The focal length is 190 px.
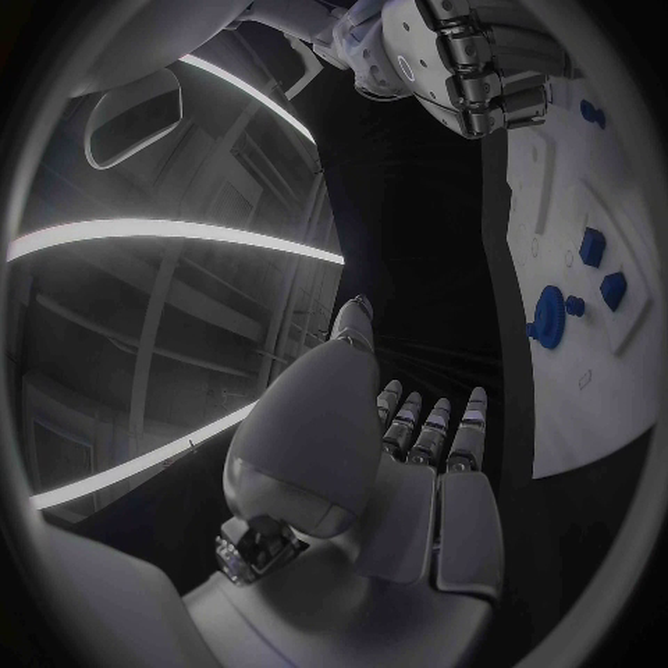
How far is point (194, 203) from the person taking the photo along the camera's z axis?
165.2cm

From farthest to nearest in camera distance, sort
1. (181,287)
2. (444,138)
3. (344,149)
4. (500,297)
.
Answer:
(181,287) > (344,149) > (444,138) > (500,297)

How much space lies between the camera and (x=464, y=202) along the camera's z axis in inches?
33.35

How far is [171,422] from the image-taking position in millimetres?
1856

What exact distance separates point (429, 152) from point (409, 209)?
1.104 ft

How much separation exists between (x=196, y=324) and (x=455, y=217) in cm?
276.8

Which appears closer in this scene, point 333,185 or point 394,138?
point 394,138

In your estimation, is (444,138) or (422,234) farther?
(422,234)

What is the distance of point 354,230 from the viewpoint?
154.8 cm

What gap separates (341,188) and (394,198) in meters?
0.474

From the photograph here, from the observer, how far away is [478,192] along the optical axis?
0.762 m

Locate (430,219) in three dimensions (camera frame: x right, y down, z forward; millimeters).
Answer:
(600, -596, 1052)

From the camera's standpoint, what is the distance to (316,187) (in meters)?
3.210

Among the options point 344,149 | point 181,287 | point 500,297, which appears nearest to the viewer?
point 500,297

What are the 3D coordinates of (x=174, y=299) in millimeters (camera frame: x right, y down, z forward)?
(-1771, -310, 1628)

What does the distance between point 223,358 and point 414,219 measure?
265.8 cm

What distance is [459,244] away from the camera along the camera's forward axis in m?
0.995

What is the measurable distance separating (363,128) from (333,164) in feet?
1.241

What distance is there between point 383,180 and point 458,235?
1.888 ft

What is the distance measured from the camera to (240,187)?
2111mm

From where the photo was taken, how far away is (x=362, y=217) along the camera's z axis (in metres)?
1.420

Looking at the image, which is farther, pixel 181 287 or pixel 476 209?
pixel 181 287

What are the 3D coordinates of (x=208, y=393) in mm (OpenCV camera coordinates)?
(-1819, 653, 2290)
